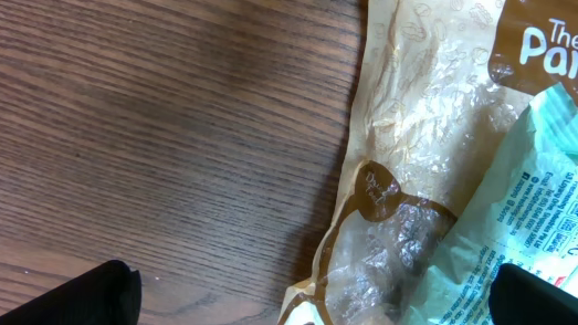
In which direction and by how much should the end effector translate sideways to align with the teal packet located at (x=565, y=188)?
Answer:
I'd say 0.07 meters to the right.
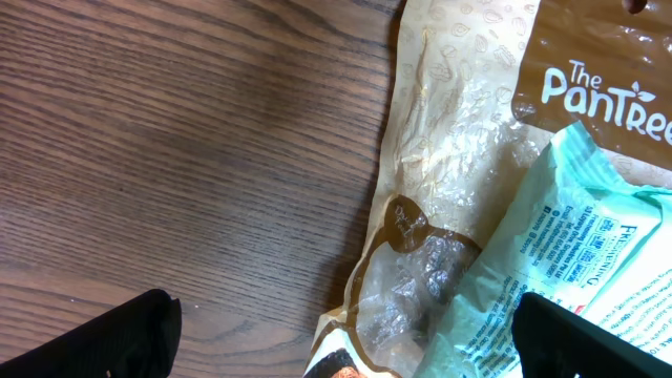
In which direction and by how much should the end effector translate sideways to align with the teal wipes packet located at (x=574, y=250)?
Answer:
I'd say 0.07 meters to the right.
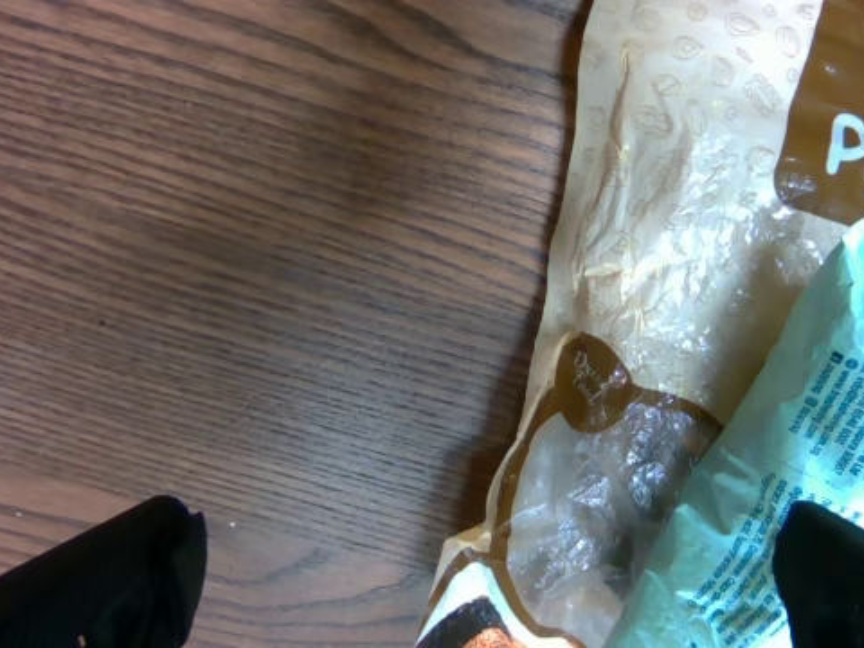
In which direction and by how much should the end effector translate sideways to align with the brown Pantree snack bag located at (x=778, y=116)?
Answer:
I'd say 0.06 meters to the right.
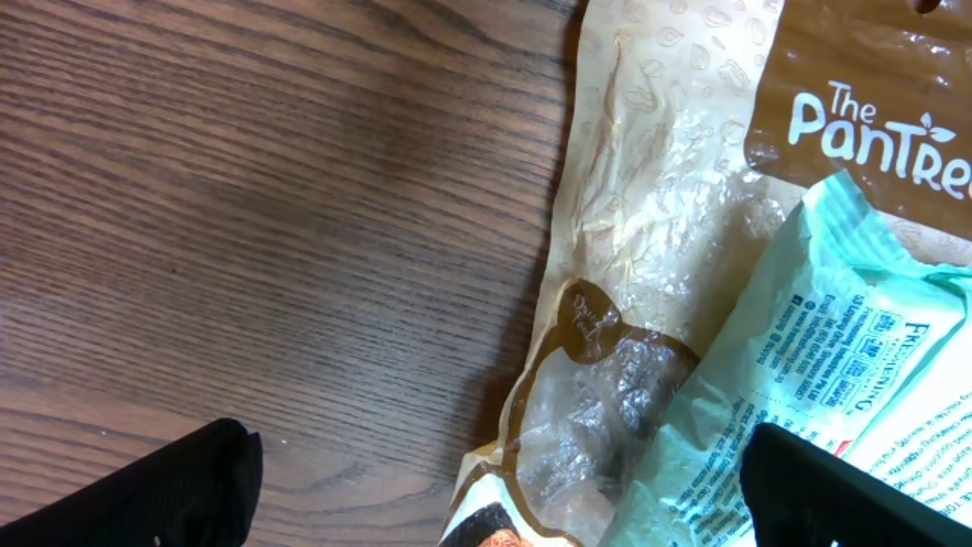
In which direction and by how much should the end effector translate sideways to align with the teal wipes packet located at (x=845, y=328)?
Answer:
I'd say 0.07 meters to the right.
